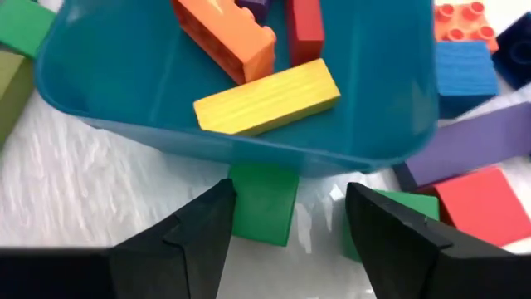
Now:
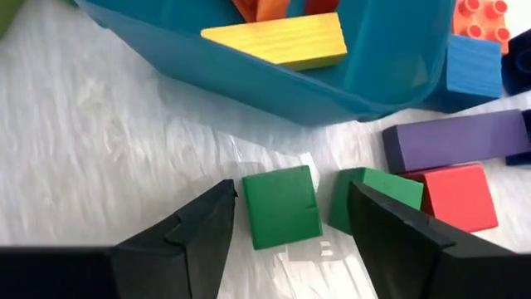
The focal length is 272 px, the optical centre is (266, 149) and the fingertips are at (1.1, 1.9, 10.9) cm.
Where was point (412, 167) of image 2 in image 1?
[424, 182]
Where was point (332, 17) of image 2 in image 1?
[318, 63]
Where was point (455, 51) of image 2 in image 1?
[442, 57]
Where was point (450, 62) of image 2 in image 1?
[439, 68]
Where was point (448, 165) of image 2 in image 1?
[463, 173]
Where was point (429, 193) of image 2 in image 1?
[445, 206]
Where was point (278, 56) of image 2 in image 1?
[270, 109]
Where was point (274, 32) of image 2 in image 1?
[264, 90]
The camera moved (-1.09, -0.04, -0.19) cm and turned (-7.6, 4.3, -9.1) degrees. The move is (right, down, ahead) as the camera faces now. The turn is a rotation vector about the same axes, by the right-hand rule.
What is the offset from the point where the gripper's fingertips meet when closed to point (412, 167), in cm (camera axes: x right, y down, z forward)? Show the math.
Same point in image 1: (424, 182)
Lens distortion: small
With the camera's turn undone = (424, 182) rotated by (7.6, -4.3, 9.1) degrees = (392, 167)
Disparity in x = 392 - 412 = -20 px
Pixels from centre = 392 - 266 = 126 px
Depth = (focal length * move right - pixels from centre * move ahead) / disparity = (272 * (-1.09) - 126 * (-0.19)) / (-20) = (-296.48 - (-23.94)) / (-20) = -272.54 / (-20) = 13.6 cm
Right of the camera = (x - centre x) * depth / focal length = (412 - 266) * 13.6 / 272 = 7.3 cm
Down from the camera = (y - centre y) * depth / focal length = (167 - 149) * 13.6 / 272 = 0.9 cm
From the fingertips = (right, down, depth) - fingertips = (7.3, 0.9, 13.6) - (1.1, 1.9, 10.9) = (6.2, -1.0, 2.7) cm
Would closing now pinch that exact spot? no
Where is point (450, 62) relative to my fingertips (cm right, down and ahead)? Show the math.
Same point in image 1: (439, 68)
Lens distortion: small
With the camera's turn undone = (439, 68) rotated by (7.6, -4.3, 9.1) degrees = (431, 59)
Disparity in x = 431 - 450 = -19 px
Pixels from centre = 431 - 266 = 165 px
Depth = (focal length * move right - pixels from centre * move ahead) / disparity = (272 * (-1.09) - 165 * (-0.19)) / (-19) = (-296.48 - (-31.35)) / (-19) = -265.13 / (-19) = 14.0 cm
Right of the camera ~ 9.7 cm
Down from the camera ~ -4.5 cm
From the fingertips = (right, down, depth) - fingertips = (9.7, -4.5, 14.0) - (1.1, 1.9, 10.9) = (8.6, -6.4, 3.1) cm
Would closing now pinch that exact spot? no
